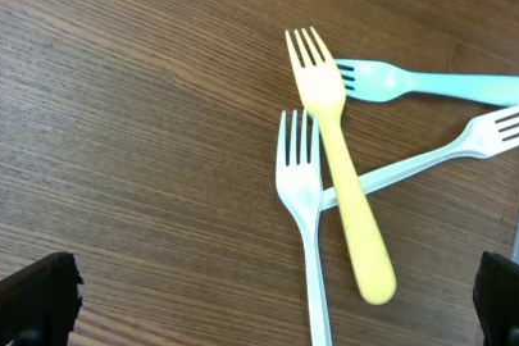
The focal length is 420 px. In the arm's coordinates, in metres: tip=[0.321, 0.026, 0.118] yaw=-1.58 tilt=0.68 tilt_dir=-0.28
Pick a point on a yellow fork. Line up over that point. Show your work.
Yellow fork: pixel (322, 91)
Where the gripper would land: (223, 236)
Error right in the image ≈ 0.049 m
Error up in the image ≈ 0.078 m
Image right, in the arm's axes = (cos(yaw), sin(yaw)) = (cos(-1.58), sin(-1.58)) = (-0.009, -1.000)
Image up, in the arm's axes = (-sin(yaw), cos(yaw)) = (1.000, -0.009)
Move = error right · image right + error up · image up = 0.049 · (-0.009, -1.000) + 0.078 · (1.000, -0.009) = (0.078, -0.050) m
Goal = tip + move = (0.321, 0.026) + (0.078, -0.050) = (0.399, -0.024) m
Length of the move = √(0.078² + (-0.050)²) = 0.093 m
Lined up already (within 0.02 m)? 0.093 ≥ 0.02, so no
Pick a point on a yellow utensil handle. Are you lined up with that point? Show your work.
Yellow utensil handle: pixel (373, 271)
Where the gripper would land: (223, 236)
Error right in the image ≈ 0.081 m
Error up in the image ≈ -0.018 m
Image right, in the arm's axes = (cos(yaw), sin(yaw)) = (cos(-1.58), sin(-1.58)) = (-0.009, -1.000)
Image up, in the arm's axes = (-sin(yaw), cos(yaw)) = (1.000, -0.009)
Move = error right · image right + error up · image up = 0.081 · (-0.009, -1.000) + (-0.018) · (1.000, -0.009) = (-0.019, -0.081) m
Goal = tip + move = (0.321, 0.026) + (-0.019, -0.081) = (0.302, -0.055) m
Length of the move = √((-0.019)² + (-0.081)²) = 0.083 m
Lined up (within 0.02 m)? 0.083 ≥ 0.02, so no
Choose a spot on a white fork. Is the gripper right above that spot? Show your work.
White fork: pixel (492, 132)
Where the gripper would land: (223, 236)
Error right in the image ≈ 0.167 m
Error up in the image ≈ 0.064 m
Image right, in the arm's axes = (cos(yaw), sin(yaw)) = (cos(-1.58), sin(-1.58)) = (-0.009, -1.000)
Image up, in the arm's axes = (-sin(yaw), cos(yaw)) = (1.000, -0.009)
Move = error right · image right + error up · image up = 0.167 · (-0.009, -1.000) + 0.064 · (1.000, -0.009) = (0.062, -0.168) m
Goal = tip + move = (0.321, 0.026) + (0.062, -0.168) = (0.383, -0.142) m
Length of the move = √(0.062² + (-0.168)²) = 0.179 m
Lined up (within 0.02 m)? 0.179 ≥ 0.02, so no
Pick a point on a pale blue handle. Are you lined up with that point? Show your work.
Pale blue handle: pixel (504, 91)
Where the gripper would land: (223, 236)
Error right in the image ≈ 0.177 m
Error up in the image ≈ 0.091 m
Image right, in the arm's axes = (cos(yaw), sin(yaw)) = (cos(-1.58), sin(-1.58)) = (-0.009, -1.000)
Image up, in the arm's axes = (-sin(yaw), cos(yaw)) = (1.000, -0.009)
Move = error right · image right + error up · image up = 0.177 · (-0.009, -1.000) + 0.091 · (1.000, -0.009) = (0.089, -0.178) m
Goal = tip + move = (0.321, 0.026) + (0.089, -0.178) = (0.410, -0.152) m
Length of the move = √(0.089² + (-0.178)²) = 0.199 m
Lined up (within 0.02 m)? 0.199 ≥ 0.02, so no
